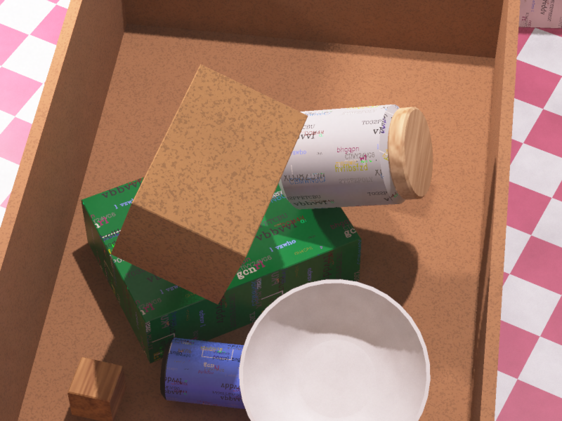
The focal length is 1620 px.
(1) How distant is the bowl located at (334,357) from the block located at (97,389)?
Solution: 20 cm
(2) Tell me if the jar located at (360,158) is beyond 300 cm from the camera. Reply YES or NO.
Solution: NO
(3) What's the camera's distance to the spot at pixel (86,396)?
Solution: 135 cm
(4) What's the camera depth reading for the spot at pixel (317,214)?
Solution: 143 cm
(5) Determine the distance from the box located at (209,184) to the jar located at (360,158).
Solution: 16 cm
